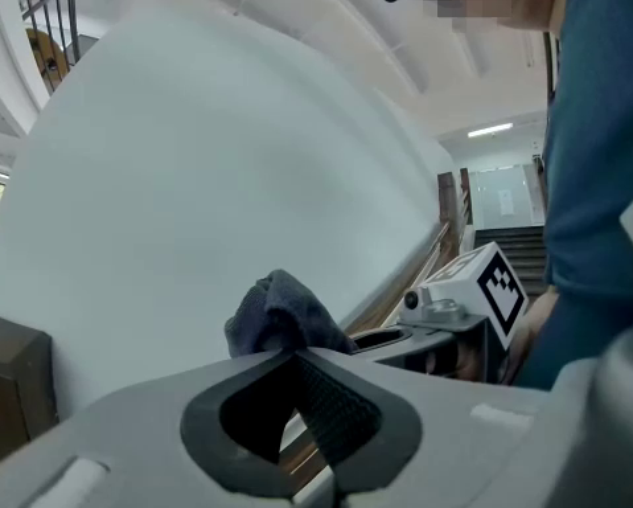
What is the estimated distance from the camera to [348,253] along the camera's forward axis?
0.65 m

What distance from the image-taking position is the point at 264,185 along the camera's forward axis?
43.6cm

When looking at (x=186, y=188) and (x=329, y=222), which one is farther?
(x=329, y=222)

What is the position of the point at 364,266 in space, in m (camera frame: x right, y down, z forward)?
(0.173, 0.046, 0.717)

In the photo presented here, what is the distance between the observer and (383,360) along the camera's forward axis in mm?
118

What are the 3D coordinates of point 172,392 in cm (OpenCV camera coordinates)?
(-5.4, 5.4, 5.6)

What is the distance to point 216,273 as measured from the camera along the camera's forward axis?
1.165 feet

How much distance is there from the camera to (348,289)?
64.7 cm

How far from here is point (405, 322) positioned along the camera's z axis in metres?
0.18

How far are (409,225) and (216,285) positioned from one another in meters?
1.02

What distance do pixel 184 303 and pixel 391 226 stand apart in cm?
85.5

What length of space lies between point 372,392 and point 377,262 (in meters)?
0.76

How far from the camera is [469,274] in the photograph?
130mm

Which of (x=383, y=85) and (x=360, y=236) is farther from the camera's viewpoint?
(x=383, y=85)

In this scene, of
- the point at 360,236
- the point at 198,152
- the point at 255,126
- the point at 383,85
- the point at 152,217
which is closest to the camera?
the point at 152,217

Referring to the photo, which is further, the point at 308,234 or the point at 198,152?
the point at 308,234

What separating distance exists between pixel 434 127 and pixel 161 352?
17.986ft

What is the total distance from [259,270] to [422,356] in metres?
0.36

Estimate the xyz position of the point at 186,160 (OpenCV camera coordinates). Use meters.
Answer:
(-0.241, -0.177, 0.310)

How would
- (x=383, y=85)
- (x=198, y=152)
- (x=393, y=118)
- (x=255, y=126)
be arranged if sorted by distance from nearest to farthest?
(x=198, y=152) < (x=255, y=126) < (x=393, y=118) < (x=383, y=85)

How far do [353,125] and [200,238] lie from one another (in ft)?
2.35

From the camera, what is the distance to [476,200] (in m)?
3.94

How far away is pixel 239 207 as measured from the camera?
1.284 ft
